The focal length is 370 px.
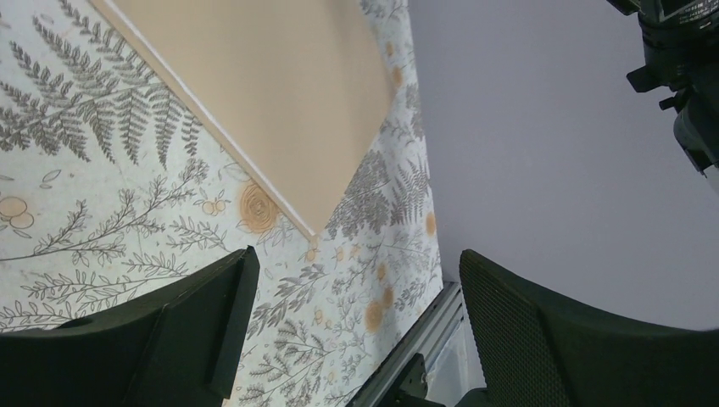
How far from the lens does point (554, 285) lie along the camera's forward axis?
2.065 feet

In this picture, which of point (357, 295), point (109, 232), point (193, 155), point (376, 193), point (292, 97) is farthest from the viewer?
point (376, 193)

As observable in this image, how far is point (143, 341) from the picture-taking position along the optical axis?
0.072 metres

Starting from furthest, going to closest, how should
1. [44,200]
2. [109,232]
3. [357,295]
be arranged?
[357,295] → [109,232] → [44,200]

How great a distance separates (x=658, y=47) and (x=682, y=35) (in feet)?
0.066

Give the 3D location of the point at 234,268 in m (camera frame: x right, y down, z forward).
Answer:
(-0.043, 0.020, 0.122)

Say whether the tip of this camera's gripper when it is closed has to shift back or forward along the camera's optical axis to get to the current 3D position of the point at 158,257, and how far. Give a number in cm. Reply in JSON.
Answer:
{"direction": "forward", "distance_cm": 8.1}

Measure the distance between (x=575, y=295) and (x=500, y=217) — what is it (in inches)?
7.07

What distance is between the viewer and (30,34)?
0.180 metres

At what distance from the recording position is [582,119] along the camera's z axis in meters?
0.545

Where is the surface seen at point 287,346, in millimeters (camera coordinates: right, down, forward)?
(-65, 123, 323)

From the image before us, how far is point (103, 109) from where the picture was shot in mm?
206

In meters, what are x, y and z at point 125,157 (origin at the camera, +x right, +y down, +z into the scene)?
(-0.140, -0.030, 0.215)

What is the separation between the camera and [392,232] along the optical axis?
0.497 metres

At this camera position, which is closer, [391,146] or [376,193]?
[376,193]

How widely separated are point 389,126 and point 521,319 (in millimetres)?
434

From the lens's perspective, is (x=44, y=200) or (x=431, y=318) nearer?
(x=44, y=200)

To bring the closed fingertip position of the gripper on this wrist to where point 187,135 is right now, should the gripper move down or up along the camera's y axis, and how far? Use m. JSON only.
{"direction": "up", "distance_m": 0.068}

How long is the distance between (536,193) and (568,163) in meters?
0.068

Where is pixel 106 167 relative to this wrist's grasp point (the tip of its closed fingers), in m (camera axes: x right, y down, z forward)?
(-0.144, -0.042, 0.057)

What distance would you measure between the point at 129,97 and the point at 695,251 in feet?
2.299

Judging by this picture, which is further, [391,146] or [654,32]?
[391,146]

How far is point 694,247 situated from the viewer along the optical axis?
51.7cm

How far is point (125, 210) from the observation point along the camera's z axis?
0.704ft

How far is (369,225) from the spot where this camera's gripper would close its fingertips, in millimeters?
297

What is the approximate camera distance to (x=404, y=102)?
1.781 ft

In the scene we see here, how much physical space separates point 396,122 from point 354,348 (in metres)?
0.304
